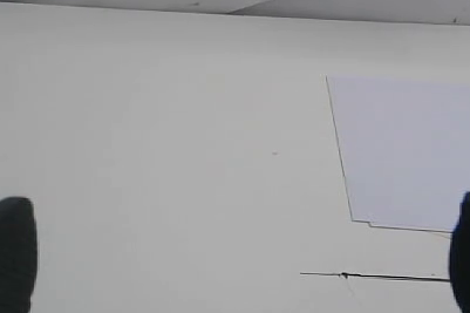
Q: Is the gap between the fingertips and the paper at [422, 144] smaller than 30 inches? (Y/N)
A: Y.
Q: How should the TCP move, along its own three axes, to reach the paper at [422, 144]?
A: 5.9 inches right, 5.2 inches down, 13.6 inches forward.
